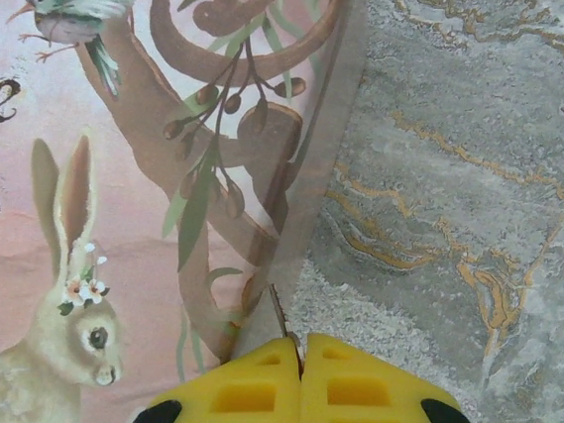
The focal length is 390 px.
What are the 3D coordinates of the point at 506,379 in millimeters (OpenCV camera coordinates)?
(84, 63, 140)

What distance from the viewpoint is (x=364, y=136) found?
15.7 centimetres

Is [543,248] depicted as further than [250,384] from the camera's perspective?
Yes

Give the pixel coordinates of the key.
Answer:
(278, 312)

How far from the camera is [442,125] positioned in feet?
0.495

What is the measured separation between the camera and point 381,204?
0.506 ft

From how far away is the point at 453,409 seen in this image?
5.9 cm

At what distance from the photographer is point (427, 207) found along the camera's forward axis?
0.493 ft

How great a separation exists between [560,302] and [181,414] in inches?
5.56

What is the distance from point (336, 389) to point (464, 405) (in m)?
0.102

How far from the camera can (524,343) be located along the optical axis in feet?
0.458

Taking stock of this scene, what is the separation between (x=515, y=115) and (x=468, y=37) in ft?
0.120

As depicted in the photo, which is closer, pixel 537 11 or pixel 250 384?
pixel 250 384

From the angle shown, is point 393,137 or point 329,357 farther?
point 393,137

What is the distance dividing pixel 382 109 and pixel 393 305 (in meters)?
0.079

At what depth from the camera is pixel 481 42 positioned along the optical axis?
0.149m

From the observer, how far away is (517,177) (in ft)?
0.471

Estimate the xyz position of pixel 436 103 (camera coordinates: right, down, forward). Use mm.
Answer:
(62, -43, 152)
